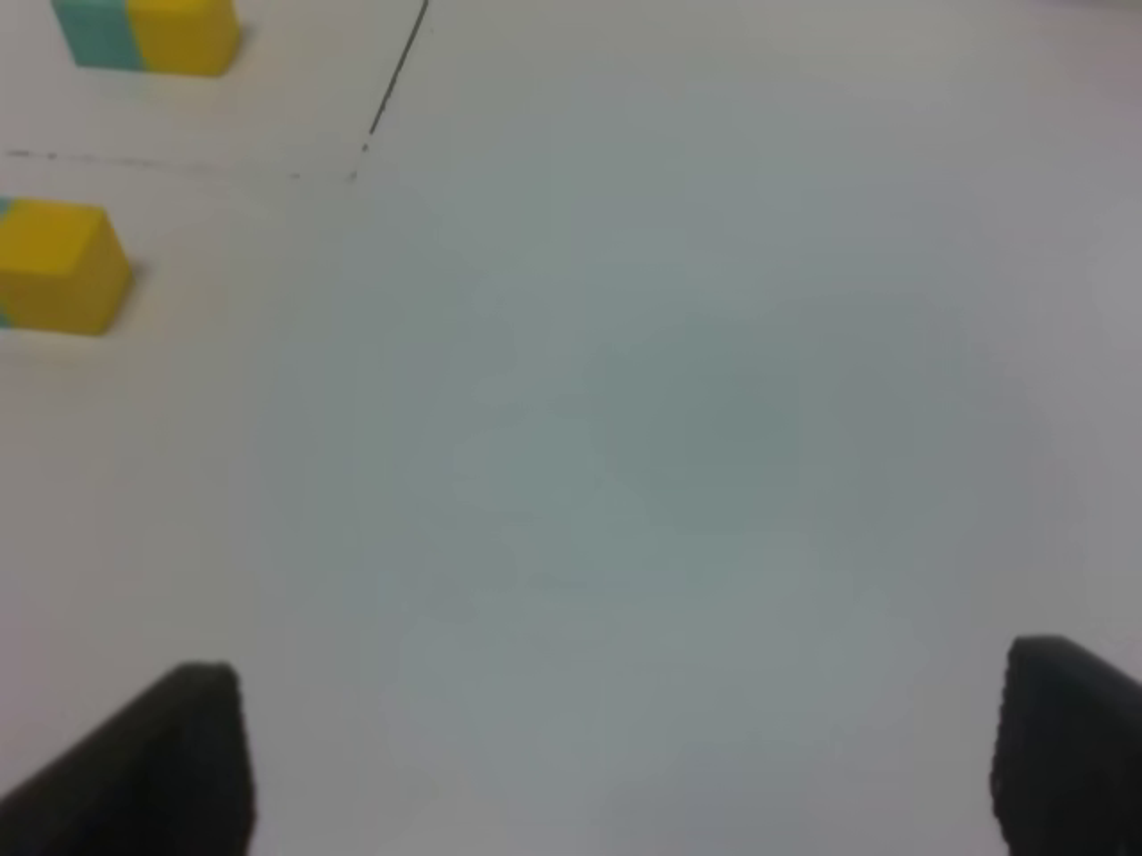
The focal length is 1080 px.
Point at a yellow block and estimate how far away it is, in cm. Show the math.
Position in the image: (65, 263)
Edges: (59, 333), (70, 203)
Size in the image = sqrt((70 - 59)**2 + (333 - 203)**2) = 130 px
Physical size ~ 5.3 cm
Distance from the camera = focal length * physical size / size in the image = 1080 * 5.3 / 130 = 44.0 cm
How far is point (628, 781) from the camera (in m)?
0.34
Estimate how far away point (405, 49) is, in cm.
59.5
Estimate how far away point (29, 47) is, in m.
0.59
